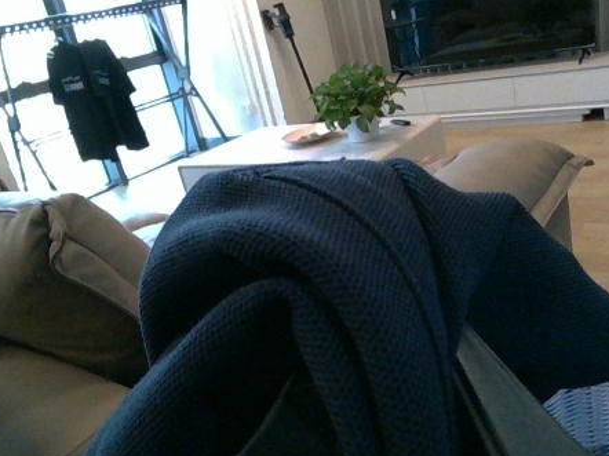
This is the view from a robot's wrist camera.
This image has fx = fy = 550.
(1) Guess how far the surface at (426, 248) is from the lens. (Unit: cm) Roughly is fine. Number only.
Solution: 8
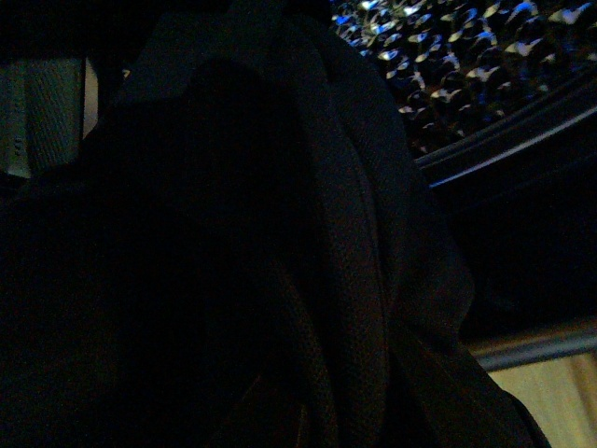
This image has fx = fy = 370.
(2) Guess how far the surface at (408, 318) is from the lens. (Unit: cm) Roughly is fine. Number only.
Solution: 10
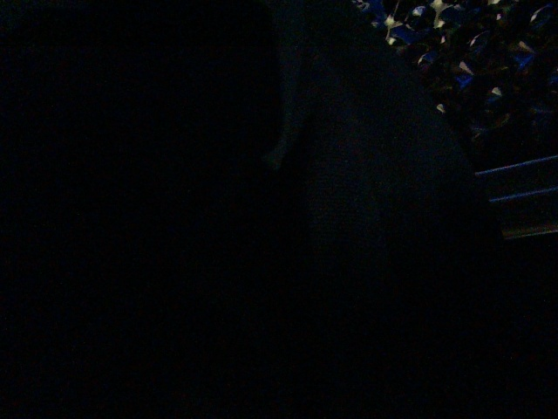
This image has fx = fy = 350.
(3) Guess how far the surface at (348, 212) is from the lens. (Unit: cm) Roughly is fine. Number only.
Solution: 8
